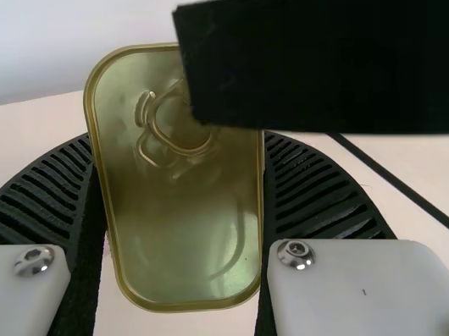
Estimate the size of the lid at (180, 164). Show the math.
True size: about 8.6 cm
Endpoints: (158, 44), (208, 309)
Size in pixels = sqrt((208 - 158)^2 + (309 - 44)^2) = 270 px
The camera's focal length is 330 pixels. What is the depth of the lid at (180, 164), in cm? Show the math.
Distance = focal length * true size / size in pixels = 330 * 8.6 / 270 = 10.5 cm
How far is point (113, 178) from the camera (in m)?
0.101
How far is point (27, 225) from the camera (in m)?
0.080
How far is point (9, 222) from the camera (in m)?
0.082
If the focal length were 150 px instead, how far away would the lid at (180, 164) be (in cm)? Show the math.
Distance = focal length * true size / size in pixels = 150 * 8.6 / 270 = 4.8 cm
